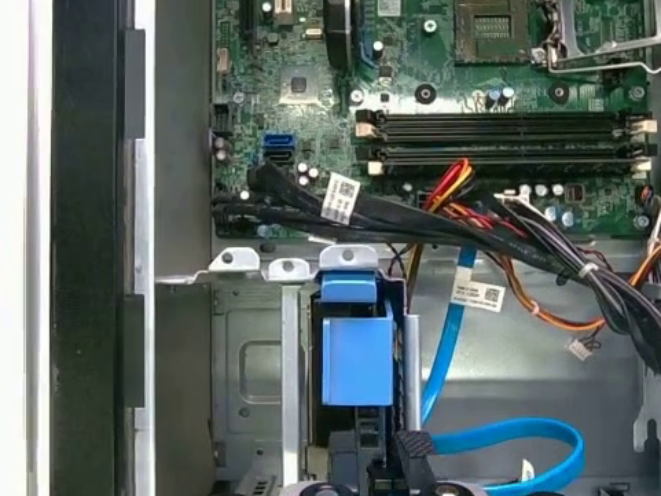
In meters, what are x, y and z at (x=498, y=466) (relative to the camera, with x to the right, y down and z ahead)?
(0.098, 0.127, 0.314)

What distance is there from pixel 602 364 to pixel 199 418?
0.229 m

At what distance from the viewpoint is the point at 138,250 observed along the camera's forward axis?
15.6 cm

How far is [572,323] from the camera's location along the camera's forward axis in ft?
0.964

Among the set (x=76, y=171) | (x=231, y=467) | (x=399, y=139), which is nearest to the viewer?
(x=76, y=171)

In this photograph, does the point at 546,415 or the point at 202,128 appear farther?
the point at 546,415

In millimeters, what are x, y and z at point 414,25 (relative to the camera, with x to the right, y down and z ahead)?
(48, -126, 308)

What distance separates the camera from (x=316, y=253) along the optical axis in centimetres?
31.5

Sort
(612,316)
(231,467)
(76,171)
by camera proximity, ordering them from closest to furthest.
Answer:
(76,171), (612,316), (231,467)

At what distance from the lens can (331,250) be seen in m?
0.164

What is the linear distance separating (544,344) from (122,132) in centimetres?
25.8

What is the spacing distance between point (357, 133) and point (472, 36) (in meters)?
0.090

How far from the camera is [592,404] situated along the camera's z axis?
31.2 centimetres

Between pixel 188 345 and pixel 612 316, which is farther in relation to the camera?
pixel 188 345

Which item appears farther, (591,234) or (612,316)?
(591,234)

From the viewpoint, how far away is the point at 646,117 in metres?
0.288

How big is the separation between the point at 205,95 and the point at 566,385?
0.260m

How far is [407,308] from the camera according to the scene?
0.184 metres

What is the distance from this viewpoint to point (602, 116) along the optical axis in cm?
29.5

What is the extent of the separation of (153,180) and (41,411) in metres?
0.241

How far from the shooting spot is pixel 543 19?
30.4 cm

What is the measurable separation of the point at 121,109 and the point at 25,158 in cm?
22.0

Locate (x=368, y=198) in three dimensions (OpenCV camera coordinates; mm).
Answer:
(16, -21, 230)
